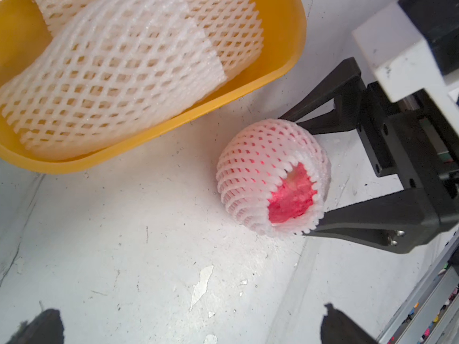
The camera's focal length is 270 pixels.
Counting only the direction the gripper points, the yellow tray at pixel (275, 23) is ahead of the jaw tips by 0.200 m.
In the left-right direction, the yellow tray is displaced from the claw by 0.069 m right.
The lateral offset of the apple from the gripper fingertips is 0.067 m right.
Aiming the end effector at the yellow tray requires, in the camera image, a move up.
